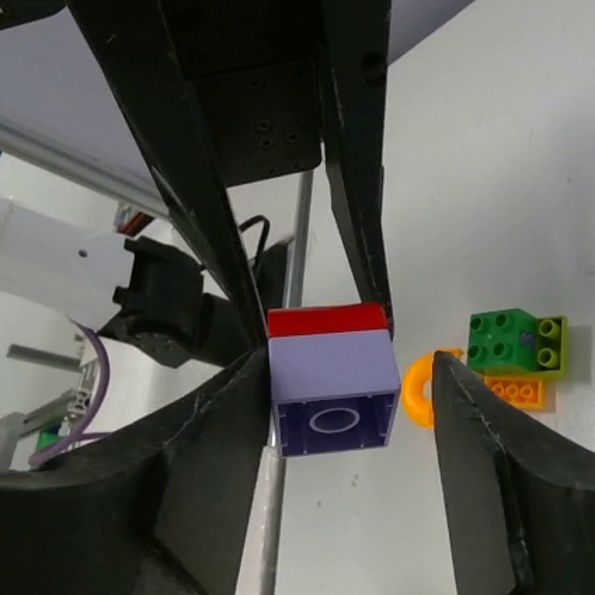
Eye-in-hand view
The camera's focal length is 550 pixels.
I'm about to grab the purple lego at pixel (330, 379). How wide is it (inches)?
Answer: 1.2 inches
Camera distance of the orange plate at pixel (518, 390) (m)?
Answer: 0.307 metres
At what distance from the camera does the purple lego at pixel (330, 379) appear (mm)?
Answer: 135 millimetres
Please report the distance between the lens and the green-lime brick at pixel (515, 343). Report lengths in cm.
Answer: 28.9 centimetres
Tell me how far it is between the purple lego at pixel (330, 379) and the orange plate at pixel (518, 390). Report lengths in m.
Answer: 0.198 metres
